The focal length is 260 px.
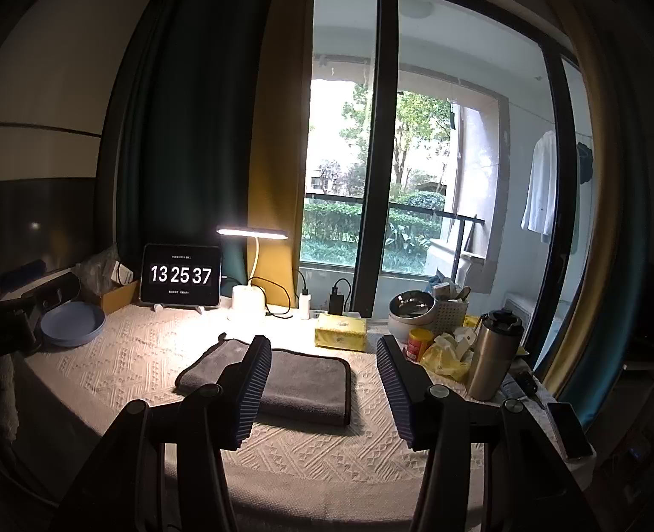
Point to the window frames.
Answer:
[376,163]

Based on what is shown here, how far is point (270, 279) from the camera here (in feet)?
2.394

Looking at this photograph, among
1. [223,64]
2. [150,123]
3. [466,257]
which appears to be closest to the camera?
[223,64]

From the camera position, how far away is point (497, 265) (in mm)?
2114

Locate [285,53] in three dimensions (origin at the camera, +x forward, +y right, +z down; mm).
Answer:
(532, -110, -574)

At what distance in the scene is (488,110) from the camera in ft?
6.105

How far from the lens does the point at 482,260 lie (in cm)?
214.7

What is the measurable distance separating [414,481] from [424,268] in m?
2.461

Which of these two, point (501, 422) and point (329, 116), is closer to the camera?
point (501, 422)

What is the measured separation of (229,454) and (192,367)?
0.207m

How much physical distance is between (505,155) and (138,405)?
273.8 centimetres

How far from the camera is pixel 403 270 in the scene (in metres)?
2.542

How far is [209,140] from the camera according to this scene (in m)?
0.640

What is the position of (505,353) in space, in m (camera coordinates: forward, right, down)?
(0.371, 0.320, 0.154)

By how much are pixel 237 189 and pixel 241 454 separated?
0.621 meters

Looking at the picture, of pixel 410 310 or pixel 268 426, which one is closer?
pixel 268 426

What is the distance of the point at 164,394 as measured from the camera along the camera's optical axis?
351 mm

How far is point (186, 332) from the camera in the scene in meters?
0.562

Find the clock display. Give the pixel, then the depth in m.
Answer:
(181, 275), 0.688 m
